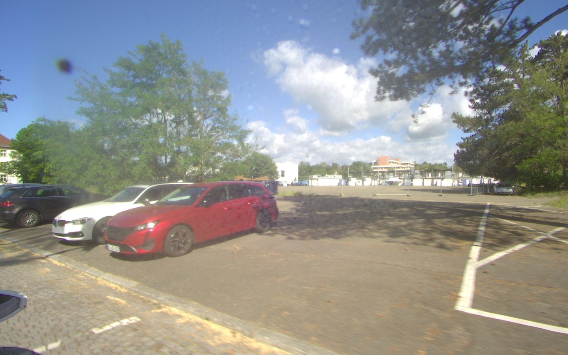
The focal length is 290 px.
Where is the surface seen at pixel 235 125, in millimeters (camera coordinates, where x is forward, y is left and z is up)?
(23665, 4029, 4509)

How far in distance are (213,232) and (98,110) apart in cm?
1425

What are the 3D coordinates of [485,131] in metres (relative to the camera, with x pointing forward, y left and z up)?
(35.55, -24.59, 6.06)

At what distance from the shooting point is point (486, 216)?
10309 millimetres

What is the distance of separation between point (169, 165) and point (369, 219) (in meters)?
16.0

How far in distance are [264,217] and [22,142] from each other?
3931 inches

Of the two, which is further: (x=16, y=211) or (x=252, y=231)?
(x=16, y=211)

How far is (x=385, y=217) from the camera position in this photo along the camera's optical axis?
1042cm

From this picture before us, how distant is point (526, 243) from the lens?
639 centimetres

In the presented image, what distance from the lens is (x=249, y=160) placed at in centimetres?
2084

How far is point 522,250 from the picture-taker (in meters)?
5.89

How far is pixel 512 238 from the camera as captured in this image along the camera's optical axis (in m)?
6.97

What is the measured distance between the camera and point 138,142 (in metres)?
16.9

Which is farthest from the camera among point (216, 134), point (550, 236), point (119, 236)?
point (216, 134)

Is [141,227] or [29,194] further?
[29,194]

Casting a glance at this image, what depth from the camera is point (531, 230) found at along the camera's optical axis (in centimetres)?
774

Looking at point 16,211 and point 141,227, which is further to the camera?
point 16,211

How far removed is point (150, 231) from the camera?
5.52m

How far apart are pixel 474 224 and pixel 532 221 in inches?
90.9

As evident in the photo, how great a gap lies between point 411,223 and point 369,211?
131 inches

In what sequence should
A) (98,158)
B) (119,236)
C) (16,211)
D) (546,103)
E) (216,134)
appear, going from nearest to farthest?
(119,236) < (16,211) < (98,158) < (216,134) < (546,103)

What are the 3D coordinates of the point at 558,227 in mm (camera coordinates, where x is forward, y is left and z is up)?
(8203, -7737, -1198)

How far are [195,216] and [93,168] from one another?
12361 millimetres
